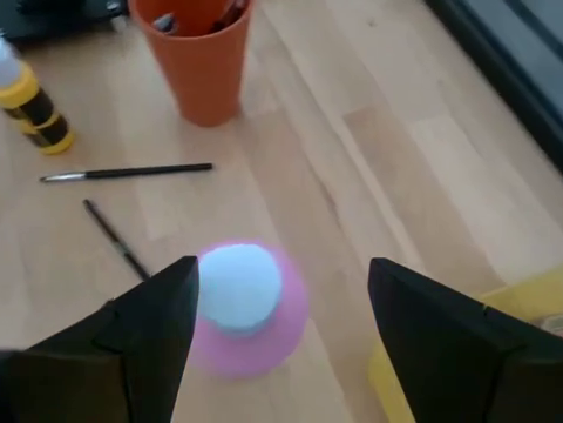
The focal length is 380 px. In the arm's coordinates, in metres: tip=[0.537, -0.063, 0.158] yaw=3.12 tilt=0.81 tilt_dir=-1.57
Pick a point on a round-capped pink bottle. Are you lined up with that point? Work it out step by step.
Round-capped pink bottle: at (239, 308)
Going straight down, the gripper lands at: (288, 278)
Gap right in the image ≈ -0.015 m
Gap up in the image ≈ -0.008 m
Image right, in the arm's axes = (cos(yaw), sin(yaw)) = (cos(3.12), sin(3.12)) = (-1.000, 0.022)
Image up, in the arm's axes = (-sin(yaw), cos(yaw)) = (-0.022, -1.000)
Move = gap right * image right + gap up * image up = -0.015 * (-1.000, 0.022) + (-0.008) * (-0.022, -1.000) = (0.015, 0.008) m
New position = tip + move = (0.537, -0.063) + (0.015, 0.008) = (0.552, -0.055) m
Length of the move = sqrt(0.015^2 + 0.008^2) = 0.017 m
Lined up (within 0.02 m)? 0.017 < 0.02, so yes
